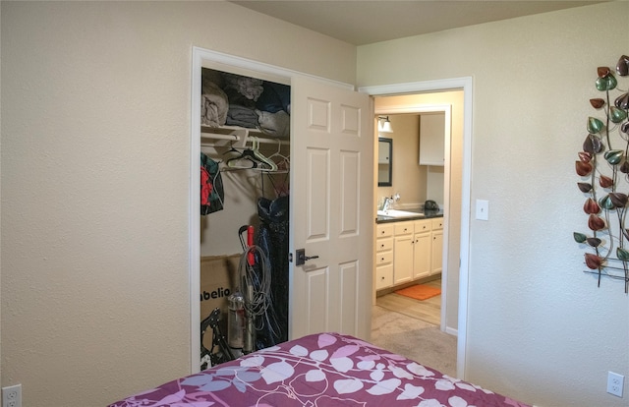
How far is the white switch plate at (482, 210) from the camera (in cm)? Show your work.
Edges: (482, 199), (481, 220)
Physical size ≈ 13.8 cm
Size in the image = √((482 − 481)² + (220 − 199)²) = 21 px
Focal length ≈ 440 px
Depth = focal length × physical size ÷ size in the image = 440 × 13.8 ÷ 21 = 289.1 cm
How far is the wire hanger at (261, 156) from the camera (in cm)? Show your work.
Edges: (253, 137), (277, 170)
Physical size ≈ 28.0 cm
Size in the image = √((277 − 253)² + (170 − 137)²) = 41 px
Depth = focal length × physical size ÷ size in the image = 440 × 28.0 ÷ 41 = 300.5 cm
